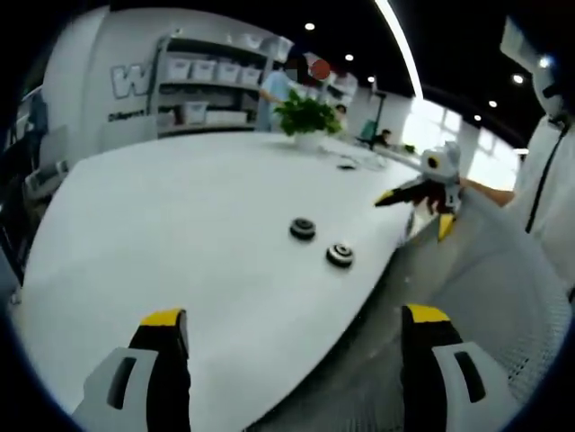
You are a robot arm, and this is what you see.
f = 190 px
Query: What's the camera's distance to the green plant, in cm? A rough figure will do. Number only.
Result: 82
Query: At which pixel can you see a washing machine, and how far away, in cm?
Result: not found
